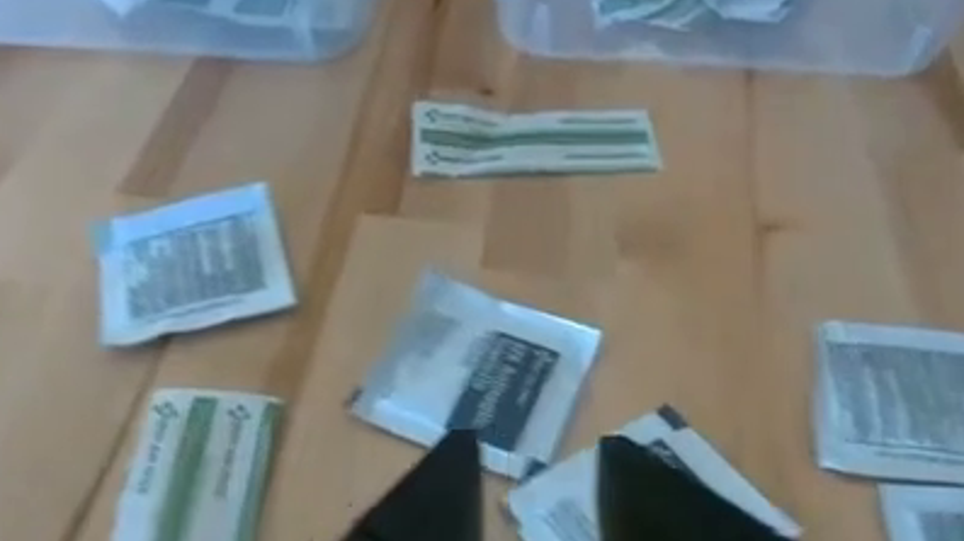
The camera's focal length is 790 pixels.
If the robot picked up the green strip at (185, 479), it would carry it to the square packet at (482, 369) by moving it to the right in the frame.
Vertical direction of the green strip from the square packet in the frame: down
